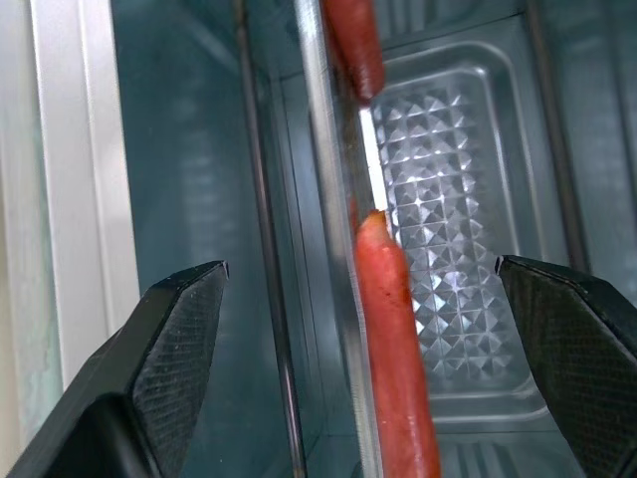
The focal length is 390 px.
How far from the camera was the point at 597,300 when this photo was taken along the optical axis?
6.8 cm

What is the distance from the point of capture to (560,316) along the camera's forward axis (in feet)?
0.244

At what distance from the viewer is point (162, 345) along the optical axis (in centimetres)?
6.4

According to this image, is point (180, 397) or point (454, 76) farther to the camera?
point (454, 76)

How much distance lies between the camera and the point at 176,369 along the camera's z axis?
6.9cm

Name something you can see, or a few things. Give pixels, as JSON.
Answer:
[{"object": "silvery sausage tray", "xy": [336, 199]}]

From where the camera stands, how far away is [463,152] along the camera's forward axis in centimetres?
30.1

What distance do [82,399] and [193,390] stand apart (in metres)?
0.024

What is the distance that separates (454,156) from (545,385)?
0.251 metres

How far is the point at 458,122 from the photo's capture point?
0.987ft

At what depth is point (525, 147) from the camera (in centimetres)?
28.0

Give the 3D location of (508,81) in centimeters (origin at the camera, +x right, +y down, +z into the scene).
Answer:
(14.2, -11.4, 28.2)

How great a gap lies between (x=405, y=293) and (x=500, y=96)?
23.8 centimetres

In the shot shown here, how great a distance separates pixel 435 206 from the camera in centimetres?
31.0

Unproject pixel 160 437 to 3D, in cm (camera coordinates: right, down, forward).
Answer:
(-2.5, 3.2, 6.3)

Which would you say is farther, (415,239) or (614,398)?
(415,239)
